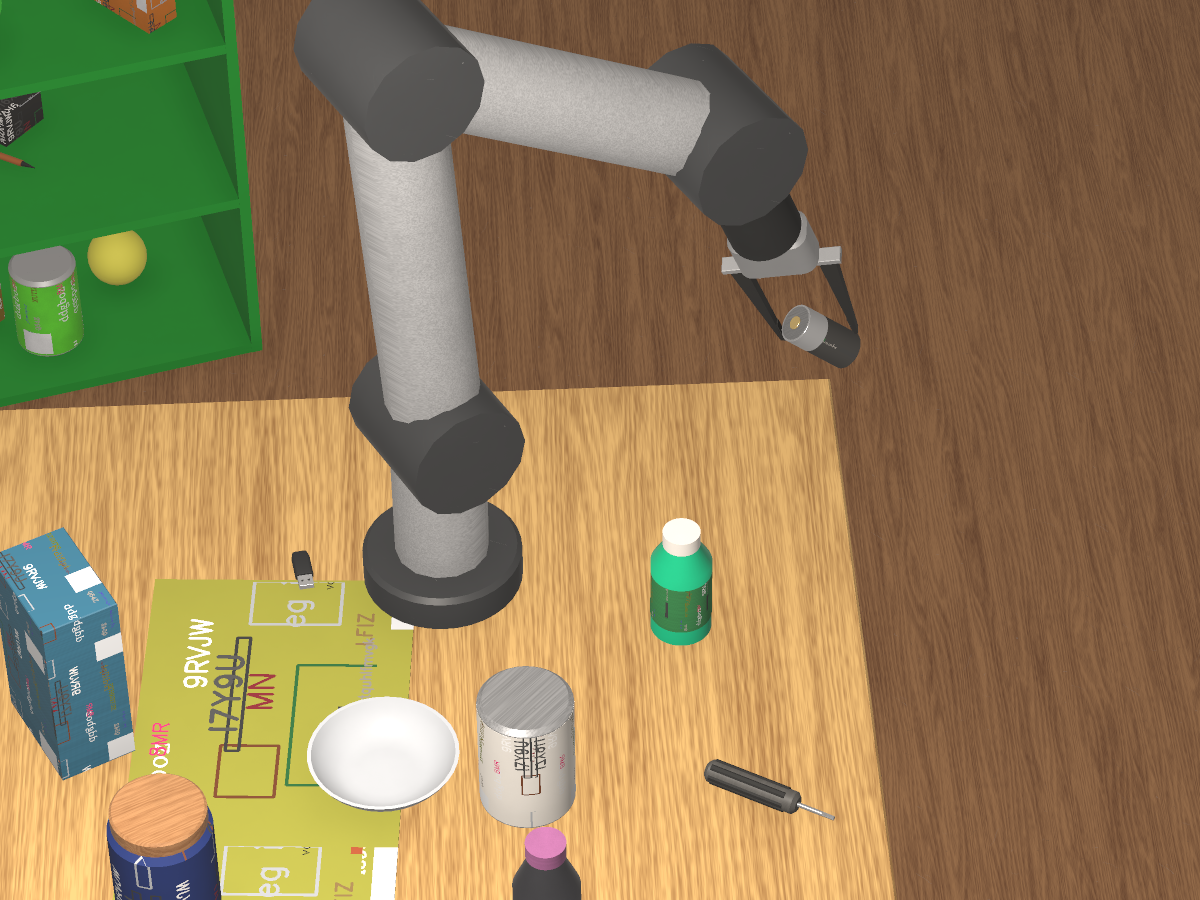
What distance separates the battery located at (821, 336) from the camera? roughly 3.50m
What distance separates the can located at (526, 746) from the camera? roughly 3.18m
What distance separates the screwdriver located at (756, 788) from the camera? roughly 3.25m
What distance separates the plug located at (303, 569) from the camera? roughly 3.44m
